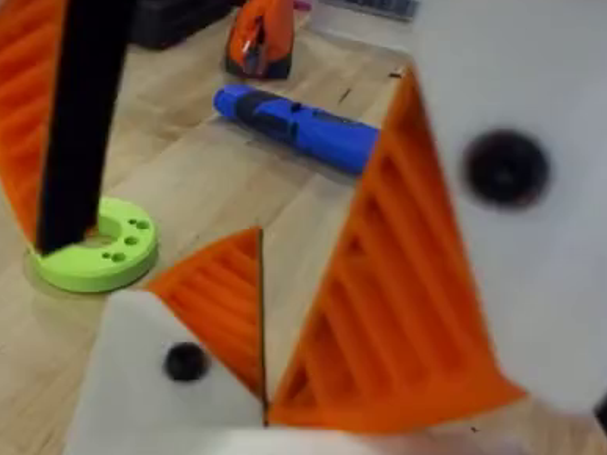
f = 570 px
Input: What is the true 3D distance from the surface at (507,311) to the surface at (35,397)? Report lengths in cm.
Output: 29.6cm.
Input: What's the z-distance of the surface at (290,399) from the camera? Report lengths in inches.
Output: 4.5in.
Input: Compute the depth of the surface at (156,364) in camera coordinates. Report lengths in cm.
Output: 10.9cm.
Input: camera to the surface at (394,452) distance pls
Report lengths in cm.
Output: 9.4cm.
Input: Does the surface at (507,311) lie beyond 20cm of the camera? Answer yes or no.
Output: No.
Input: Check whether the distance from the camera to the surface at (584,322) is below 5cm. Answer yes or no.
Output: No.
